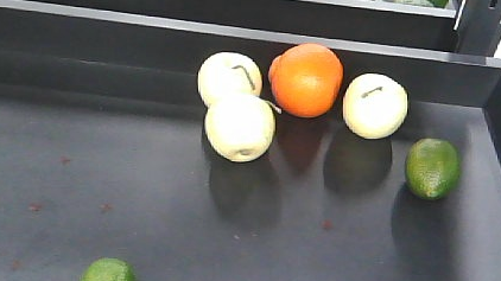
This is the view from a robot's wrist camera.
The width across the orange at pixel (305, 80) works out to 9.1 centimetres.
